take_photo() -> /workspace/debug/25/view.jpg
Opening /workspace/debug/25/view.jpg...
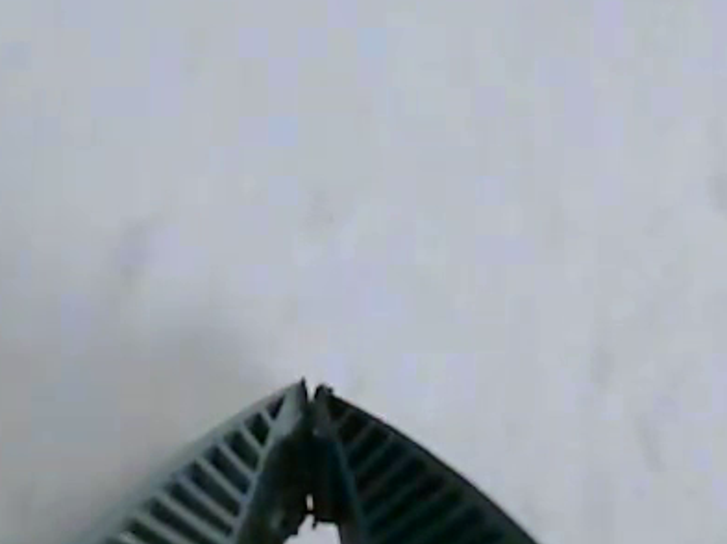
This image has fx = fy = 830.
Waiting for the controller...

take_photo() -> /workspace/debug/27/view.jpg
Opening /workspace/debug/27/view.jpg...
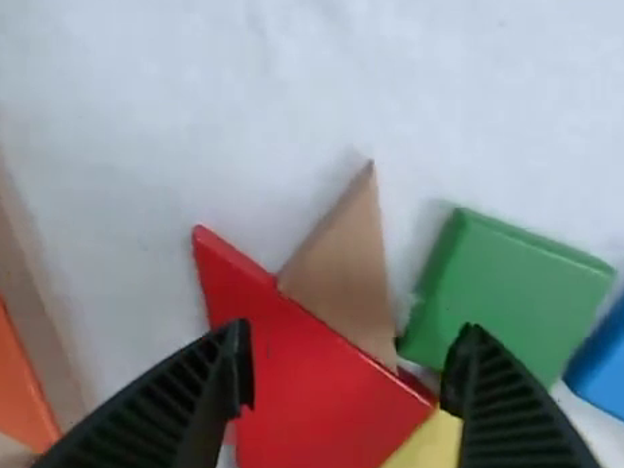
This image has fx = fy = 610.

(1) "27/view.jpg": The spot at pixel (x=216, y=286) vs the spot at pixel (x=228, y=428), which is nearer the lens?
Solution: the spot at pixel (x=216, y=286)
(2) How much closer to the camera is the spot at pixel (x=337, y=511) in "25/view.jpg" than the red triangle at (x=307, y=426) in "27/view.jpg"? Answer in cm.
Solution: 3.8 centimetres
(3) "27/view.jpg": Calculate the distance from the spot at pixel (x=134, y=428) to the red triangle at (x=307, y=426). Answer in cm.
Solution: 6.2 centimetres
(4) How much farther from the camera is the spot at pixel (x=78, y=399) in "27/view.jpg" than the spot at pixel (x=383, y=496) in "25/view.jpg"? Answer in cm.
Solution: 4.5 centimetres
